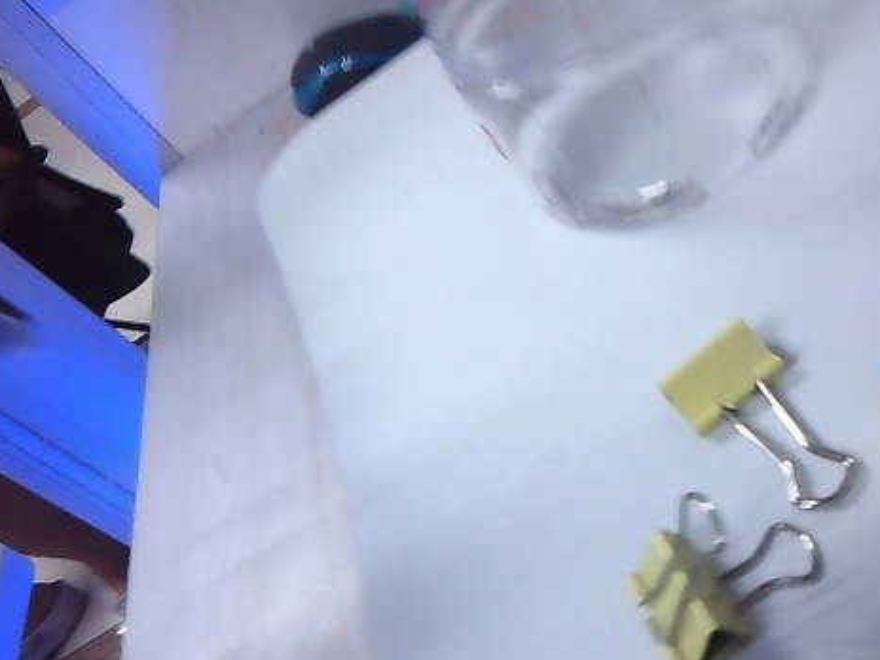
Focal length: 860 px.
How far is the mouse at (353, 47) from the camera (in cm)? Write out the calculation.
Actual size ≈ 8.5 cm
Endpoints: (292, 92), (401, 14)
Size in pixels = √((401 − 292)² + (92 − 14)²) = 134 px
Distance = focal length × actual size / size in pixels = 860 × 8.5 / 134 = 54.6 cm
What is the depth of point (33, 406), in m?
0.695
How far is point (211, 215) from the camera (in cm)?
57.2
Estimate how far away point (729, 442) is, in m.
0.196
